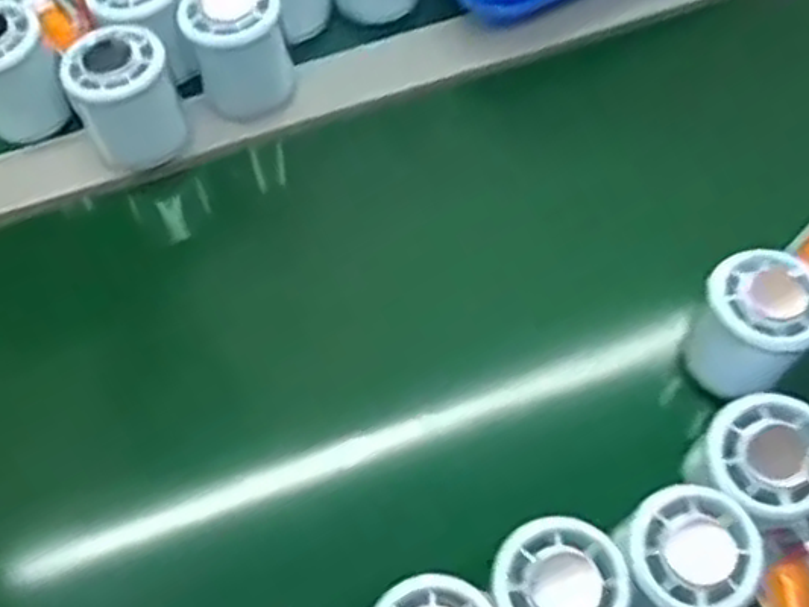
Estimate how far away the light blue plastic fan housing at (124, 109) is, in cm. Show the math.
Edges: (97, 27), (154, 169)
Physical span ≈ 8.7 cm
Span in pixels = √((154 - 97)² + (169 - 27)²) = 153 px
Focal length ≈ 960 px
Depth = focal length · physical span / span in pixels = 960 · 8.7 / 153 = 54.6 cm
